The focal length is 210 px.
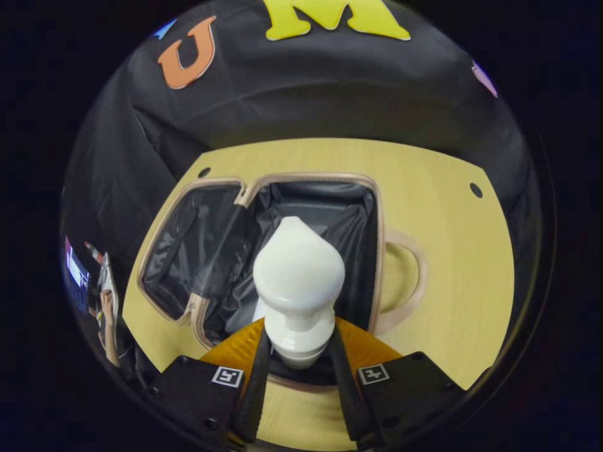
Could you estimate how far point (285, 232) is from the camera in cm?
9.7

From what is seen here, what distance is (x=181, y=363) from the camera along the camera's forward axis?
0.062 meters

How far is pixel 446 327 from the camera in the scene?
0.749 feet

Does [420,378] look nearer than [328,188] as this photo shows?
Yes

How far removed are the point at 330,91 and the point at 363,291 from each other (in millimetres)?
577

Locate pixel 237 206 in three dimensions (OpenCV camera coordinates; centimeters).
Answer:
(-10.5, -3.9, 33.2)

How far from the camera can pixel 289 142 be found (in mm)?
603

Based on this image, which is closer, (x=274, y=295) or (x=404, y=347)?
(x=274, y=295)

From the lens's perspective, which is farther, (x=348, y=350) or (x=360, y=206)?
(x=360, y=206)

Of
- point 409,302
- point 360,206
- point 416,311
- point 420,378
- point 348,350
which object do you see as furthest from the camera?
point 360,206

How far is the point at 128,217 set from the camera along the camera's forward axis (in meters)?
0.733

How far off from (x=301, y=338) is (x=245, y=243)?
25.4cm

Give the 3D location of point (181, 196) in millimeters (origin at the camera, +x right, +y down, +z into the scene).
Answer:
(-297, -93, 453)

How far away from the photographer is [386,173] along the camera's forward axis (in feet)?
1.439

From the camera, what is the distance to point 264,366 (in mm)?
79

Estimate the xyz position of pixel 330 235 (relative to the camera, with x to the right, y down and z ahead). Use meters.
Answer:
(0.050, 0.018, 0.347)

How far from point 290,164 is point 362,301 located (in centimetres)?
43.5

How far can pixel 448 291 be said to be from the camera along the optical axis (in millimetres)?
263

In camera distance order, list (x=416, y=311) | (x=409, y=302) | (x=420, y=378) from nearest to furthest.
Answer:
(x=420, y=378) < (x=409, y=302) < (x=416, y=311)

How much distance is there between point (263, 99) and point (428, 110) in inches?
18.64

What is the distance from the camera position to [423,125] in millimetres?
462

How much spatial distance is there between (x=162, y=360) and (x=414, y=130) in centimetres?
91.8
